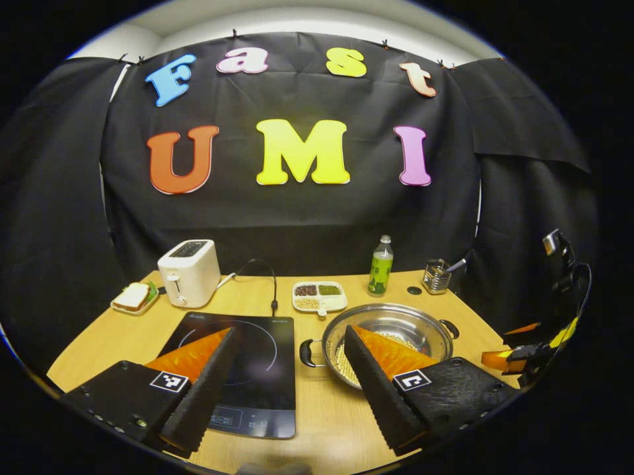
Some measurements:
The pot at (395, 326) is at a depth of 409 mm.
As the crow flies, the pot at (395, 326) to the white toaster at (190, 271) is 508 mm.
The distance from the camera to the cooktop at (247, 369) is 274 mm.
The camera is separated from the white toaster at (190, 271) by 451 mm.
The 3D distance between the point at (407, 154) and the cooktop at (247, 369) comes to 911 mm.
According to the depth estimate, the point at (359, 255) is 821 mm from the camera.
